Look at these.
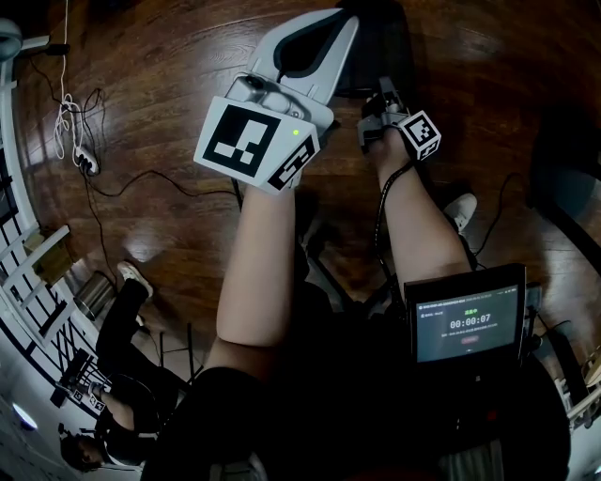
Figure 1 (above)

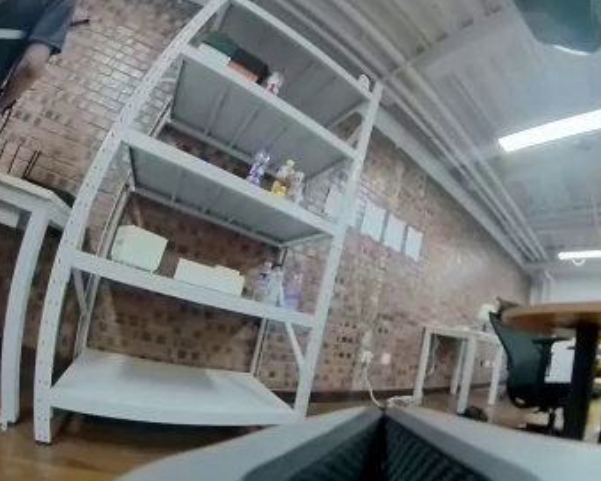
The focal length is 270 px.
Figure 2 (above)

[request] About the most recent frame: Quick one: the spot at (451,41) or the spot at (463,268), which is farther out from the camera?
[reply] The spot at (463,268).
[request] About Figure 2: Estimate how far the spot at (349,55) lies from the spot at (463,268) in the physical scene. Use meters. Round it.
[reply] Roughly 2.3 m.
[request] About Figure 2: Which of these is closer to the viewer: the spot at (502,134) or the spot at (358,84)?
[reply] The spot at (358,84).
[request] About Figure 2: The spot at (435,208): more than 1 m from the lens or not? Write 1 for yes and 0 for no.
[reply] 1
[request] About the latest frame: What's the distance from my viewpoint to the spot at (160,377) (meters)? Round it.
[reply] Roughly 1.0 m.
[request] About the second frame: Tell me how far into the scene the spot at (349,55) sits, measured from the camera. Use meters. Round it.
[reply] Roughly 1.8 m.
